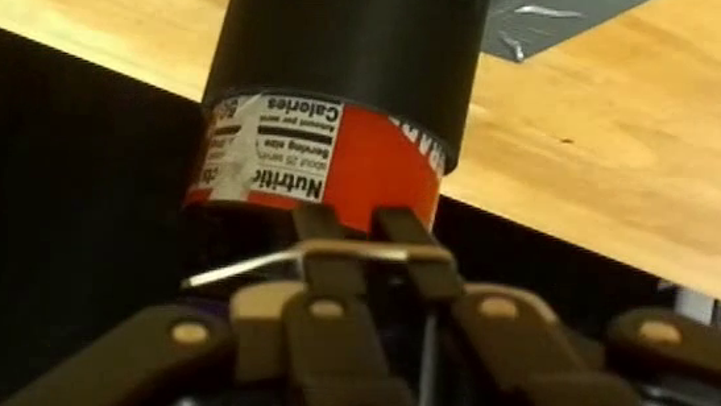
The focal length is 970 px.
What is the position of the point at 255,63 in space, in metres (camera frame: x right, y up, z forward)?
(-0.030, 0.039, 0.271)

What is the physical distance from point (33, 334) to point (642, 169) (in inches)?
15.43

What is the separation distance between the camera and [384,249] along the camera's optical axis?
15.6 centimetres

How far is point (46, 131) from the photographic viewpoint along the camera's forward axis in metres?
0.66

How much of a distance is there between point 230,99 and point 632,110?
0.664 feet

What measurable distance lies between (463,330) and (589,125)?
1.070 ft

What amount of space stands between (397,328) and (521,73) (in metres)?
0.26

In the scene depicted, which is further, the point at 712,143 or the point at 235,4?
the point at 712,143

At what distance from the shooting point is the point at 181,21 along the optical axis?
41.5 centimetres

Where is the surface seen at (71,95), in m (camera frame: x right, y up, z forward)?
(-0.202, 0.075, 0.654)

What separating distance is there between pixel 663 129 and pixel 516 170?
10.3cm

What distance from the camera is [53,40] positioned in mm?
471

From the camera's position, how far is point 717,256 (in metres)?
0.59

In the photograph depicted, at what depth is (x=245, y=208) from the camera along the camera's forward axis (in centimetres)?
26.1

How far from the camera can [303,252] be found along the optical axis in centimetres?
14.9

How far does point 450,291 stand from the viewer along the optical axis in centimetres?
14.1

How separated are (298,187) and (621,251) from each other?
0.40 metres

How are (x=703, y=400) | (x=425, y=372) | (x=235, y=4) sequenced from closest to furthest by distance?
(x=703, y=400) → (x=425, y=372) → (x=235, y=4)

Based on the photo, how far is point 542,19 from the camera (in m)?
0.34

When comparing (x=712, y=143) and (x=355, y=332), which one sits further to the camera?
(x=712, y=143)

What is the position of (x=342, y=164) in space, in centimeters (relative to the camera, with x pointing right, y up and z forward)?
(-0.5, 1.1, 26.3)

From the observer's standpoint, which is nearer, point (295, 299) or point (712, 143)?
point (295, 299)

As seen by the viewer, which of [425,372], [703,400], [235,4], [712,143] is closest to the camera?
[703,400]
